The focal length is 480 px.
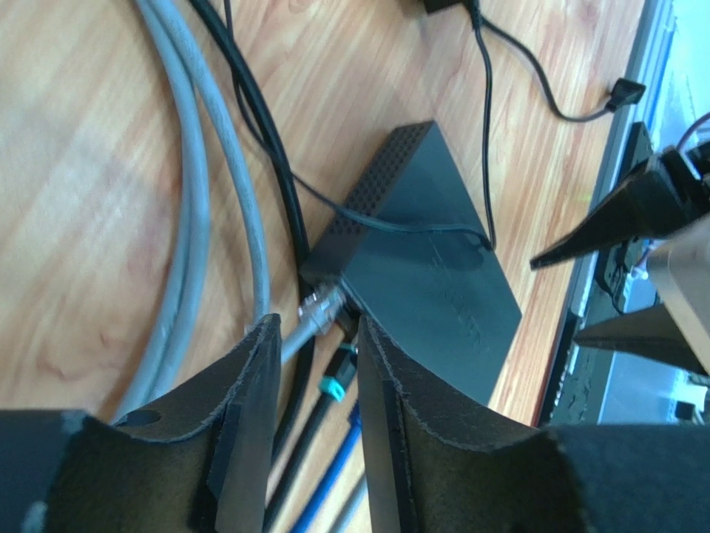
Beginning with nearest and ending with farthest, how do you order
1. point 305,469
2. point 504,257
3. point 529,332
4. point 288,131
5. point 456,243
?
point 288,131, point 305,469, point 456,243, point 504,257, point 529,332

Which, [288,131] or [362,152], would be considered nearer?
[288,131]

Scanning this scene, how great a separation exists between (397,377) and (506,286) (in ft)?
0.75

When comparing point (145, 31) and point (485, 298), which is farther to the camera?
point (485, 298)

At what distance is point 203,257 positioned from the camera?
0.17 m

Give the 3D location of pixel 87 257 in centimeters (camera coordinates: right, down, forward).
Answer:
(-8.6, -0.3, 14.8)

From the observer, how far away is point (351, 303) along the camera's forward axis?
0.20m

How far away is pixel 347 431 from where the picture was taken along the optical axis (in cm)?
24.6

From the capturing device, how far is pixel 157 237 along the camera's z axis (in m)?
0.17

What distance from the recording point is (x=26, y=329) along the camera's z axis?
0.14 meters

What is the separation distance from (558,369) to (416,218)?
0.31 m

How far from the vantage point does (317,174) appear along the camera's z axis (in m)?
0.22

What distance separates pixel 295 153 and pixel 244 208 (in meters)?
0.04

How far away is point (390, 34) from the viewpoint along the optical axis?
24.9 centimetres

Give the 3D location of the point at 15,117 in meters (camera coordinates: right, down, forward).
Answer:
(-0.098, -0.043, 0.131)

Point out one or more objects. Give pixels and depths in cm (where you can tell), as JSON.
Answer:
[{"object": "teal-tipped plug", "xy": [331, 385], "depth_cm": 21.2}, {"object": "grey plug", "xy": [316, 314], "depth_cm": 19.5}, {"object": "blue cable", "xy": [330, 480]}]

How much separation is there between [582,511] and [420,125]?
8.94 inches

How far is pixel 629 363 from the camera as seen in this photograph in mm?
602
